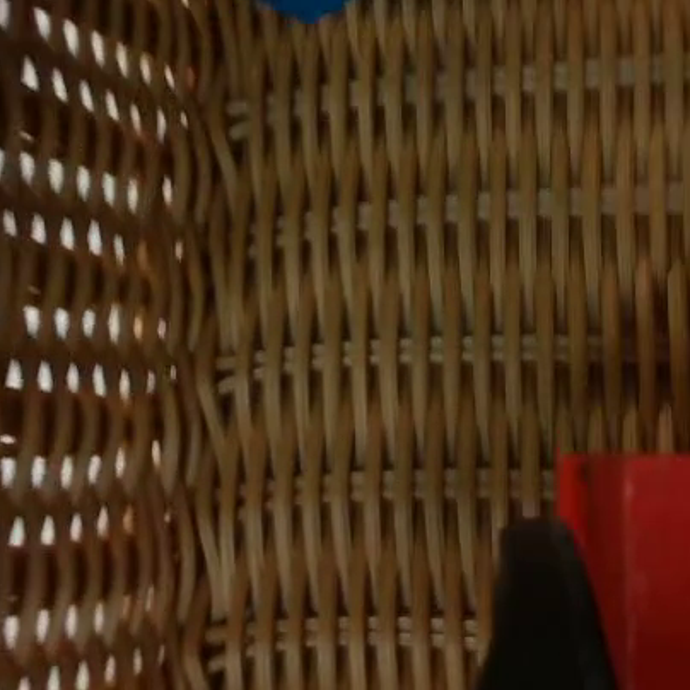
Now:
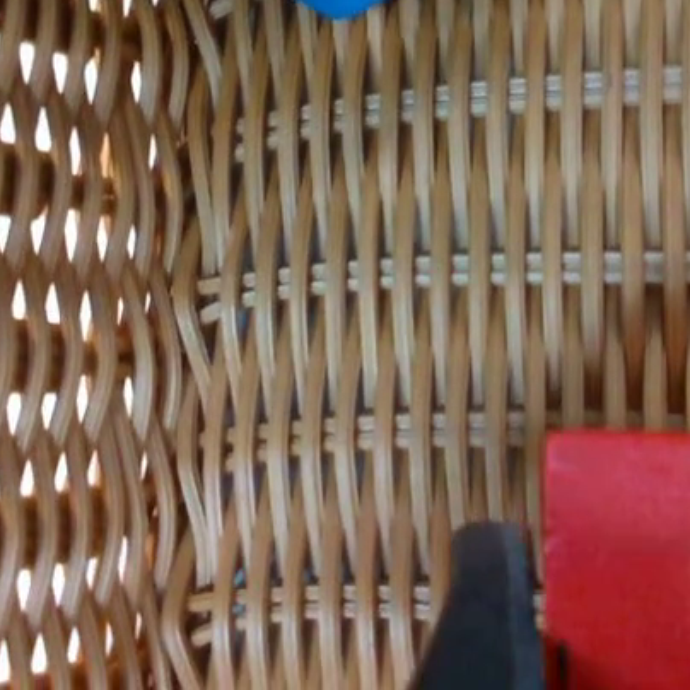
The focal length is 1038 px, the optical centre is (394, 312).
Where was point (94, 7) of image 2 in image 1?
[137, 136]
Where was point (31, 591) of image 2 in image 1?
[78, 623]
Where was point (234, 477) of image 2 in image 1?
[245, 525]
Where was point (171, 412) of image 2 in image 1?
[192, 470]
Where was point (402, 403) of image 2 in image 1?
[388, 462]
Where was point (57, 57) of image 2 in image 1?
[106, 178]
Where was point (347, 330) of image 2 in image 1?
[342, 400]
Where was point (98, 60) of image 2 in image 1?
[136, 177]
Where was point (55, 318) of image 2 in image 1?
[101, 392]
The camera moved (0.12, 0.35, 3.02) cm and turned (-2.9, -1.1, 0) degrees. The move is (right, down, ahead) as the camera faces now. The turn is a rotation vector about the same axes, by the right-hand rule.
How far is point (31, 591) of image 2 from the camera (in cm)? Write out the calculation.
Match in image 1: (78, 623)
Lens distortion: small
Without the rotation = (78, 623) rotated by (2.9, 1.1, 0) degrees = (104, 565)
Disparity in x = 104 - 31 = 73 px
Pixels from centre = 104 - 394 = -290 px
Depth = (focal length · move right - pixels from centre · move ahead) / disparity = (1038 · 0.12 - (-290) · 3.02) / 73 = (124.56 - (-875.8)) / 73 = 1000.36 / 73 = 13.7 cm
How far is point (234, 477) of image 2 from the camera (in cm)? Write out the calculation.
Match in image 1: (245, 525)
Lens distortion: small
Without the rotation = (245, 525) rotated by (2.9, 1.1, 0) degrees = (267, 470)
Disparity in x = 267 - 234 = 33 px
Pixels from centre = 267 - 394 = -127 px
Depth = (focal length · move right - pixels from centre · move ahead) / disparity = (1038 · 0.12 - (-127) · 3.02) / 33 = (124.56 - (-383.54)) / 33 = 508.1 / 33 = 15.4 cm
